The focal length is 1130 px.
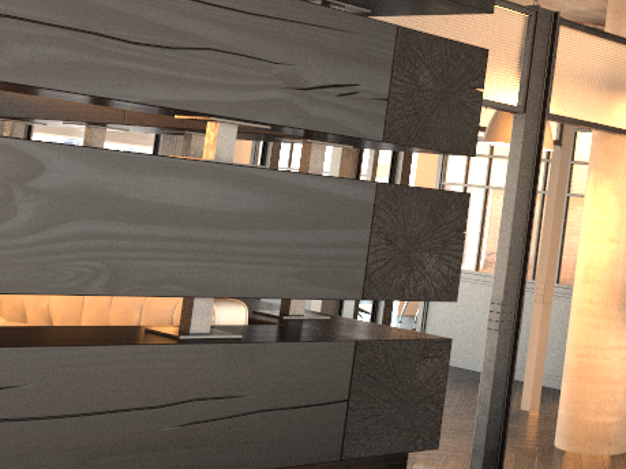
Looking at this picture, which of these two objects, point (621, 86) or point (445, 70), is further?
point (621, 86)

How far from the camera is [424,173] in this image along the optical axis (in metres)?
16.4

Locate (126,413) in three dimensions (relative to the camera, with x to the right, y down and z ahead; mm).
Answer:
(-340, 359, 2672)

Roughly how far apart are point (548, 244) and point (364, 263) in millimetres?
6383

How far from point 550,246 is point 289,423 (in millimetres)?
6500

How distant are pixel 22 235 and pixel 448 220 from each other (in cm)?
99

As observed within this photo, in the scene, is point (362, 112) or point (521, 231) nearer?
point (362, 112)

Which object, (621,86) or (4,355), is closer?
(4,355)

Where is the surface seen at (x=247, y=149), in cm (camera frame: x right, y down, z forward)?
(-71, -101, 1489)

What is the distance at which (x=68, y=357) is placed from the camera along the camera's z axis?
102 inches

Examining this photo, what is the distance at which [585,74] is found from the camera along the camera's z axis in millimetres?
6935

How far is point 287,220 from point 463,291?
884 cm

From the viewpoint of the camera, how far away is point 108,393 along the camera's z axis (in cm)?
265

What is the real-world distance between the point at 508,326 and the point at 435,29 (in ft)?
5.76

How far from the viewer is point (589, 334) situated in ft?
24.9

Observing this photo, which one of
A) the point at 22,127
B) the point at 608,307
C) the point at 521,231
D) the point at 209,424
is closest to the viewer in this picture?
the point at 209,424

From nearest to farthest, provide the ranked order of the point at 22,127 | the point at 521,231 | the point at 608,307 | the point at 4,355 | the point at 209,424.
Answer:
the point at 4,355 < the point at 209,424 < the point at 22,127 < the point at 521,231 < the point at 608,307

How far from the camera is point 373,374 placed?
3.00 meters

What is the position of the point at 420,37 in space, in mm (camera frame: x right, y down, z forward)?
(243, -490, 2977)

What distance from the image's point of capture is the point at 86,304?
3.57 m

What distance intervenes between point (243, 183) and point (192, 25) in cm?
35

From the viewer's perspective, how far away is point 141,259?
8.70 feet

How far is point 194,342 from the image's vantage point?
2.74 m
